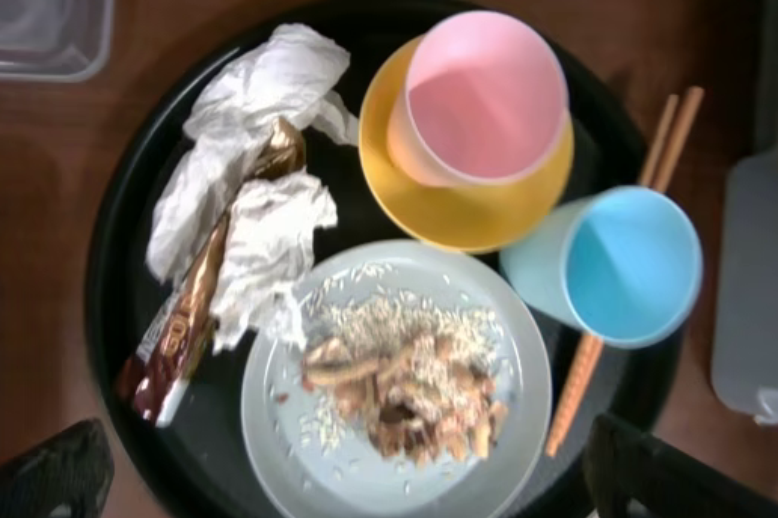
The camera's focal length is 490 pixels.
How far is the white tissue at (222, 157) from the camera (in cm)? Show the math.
Actual size ≈ 13.4 cm
Endpoints: (154, 210), (349, 59)
Apparent size = sqrt((349 - 154)^2 + (210 - 59)^2) = 247 px
Depth = focal length * actual size / apparent size = 490 * 13.4 / 247 = 26.6 cm
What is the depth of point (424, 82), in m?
0.225
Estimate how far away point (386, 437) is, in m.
0.282
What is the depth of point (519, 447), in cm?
31.1
